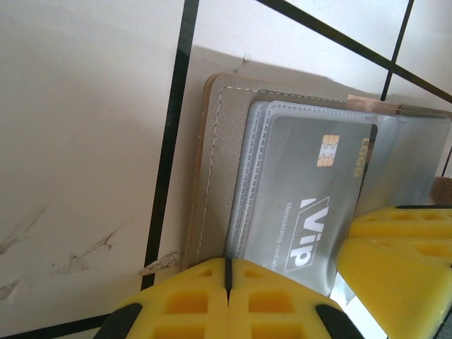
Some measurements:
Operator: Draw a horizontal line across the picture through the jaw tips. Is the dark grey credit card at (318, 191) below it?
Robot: No.
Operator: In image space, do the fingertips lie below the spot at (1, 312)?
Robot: No.
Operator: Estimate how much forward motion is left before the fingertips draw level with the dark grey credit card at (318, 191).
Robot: Looks like 0.020 meters.
